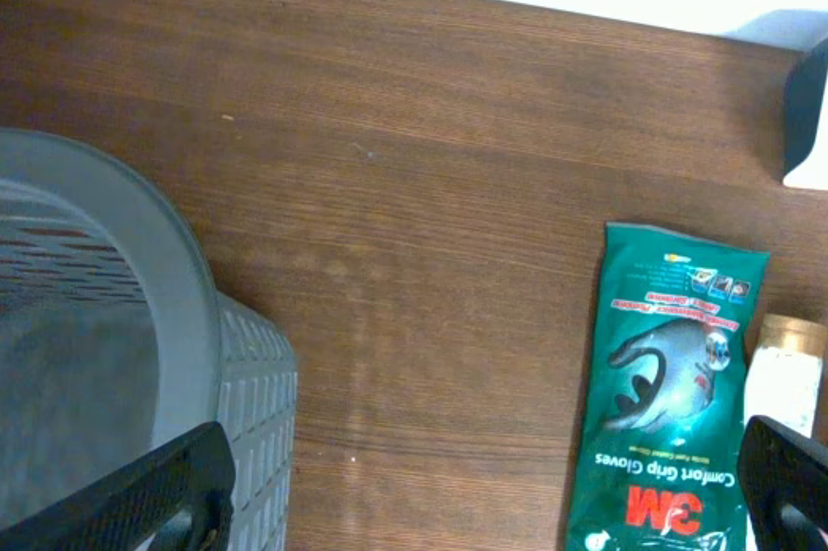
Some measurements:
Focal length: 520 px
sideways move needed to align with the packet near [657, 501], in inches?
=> That's 5.2 inches right.
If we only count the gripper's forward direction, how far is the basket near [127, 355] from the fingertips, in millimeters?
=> About 254 millimeters along the axis.
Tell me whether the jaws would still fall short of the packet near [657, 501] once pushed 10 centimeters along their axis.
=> yes
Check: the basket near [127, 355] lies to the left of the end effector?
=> yes
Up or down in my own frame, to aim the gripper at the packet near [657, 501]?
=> Go down.
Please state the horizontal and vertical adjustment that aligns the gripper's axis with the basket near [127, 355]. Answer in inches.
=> Shift 11.1 inches left and 6.5 inches down.
